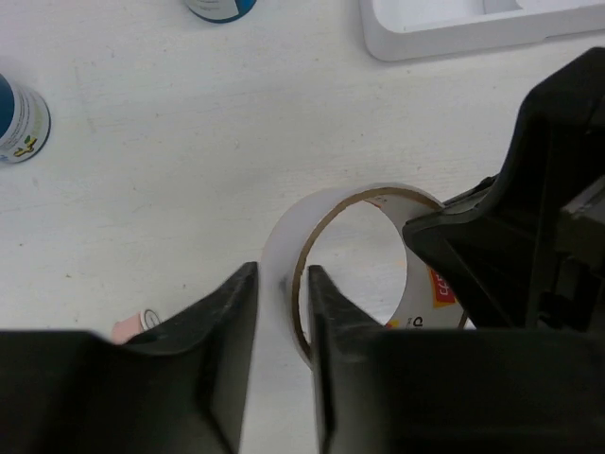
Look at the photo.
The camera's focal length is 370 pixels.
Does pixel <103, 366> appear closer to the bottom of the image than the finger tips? Yep
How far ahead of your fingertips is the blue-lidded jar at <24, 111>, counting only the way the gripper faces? Roughly 0.156 m
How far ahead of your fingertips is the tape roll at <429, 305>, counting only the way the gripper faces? Roughly 0.013 m
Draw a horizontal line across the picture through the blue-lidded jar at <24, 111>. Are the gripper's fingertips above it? Nope
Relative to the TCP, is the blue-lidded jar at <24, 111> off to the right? Nope
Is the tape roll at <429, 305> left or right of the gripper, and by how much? Right: 0.077 m
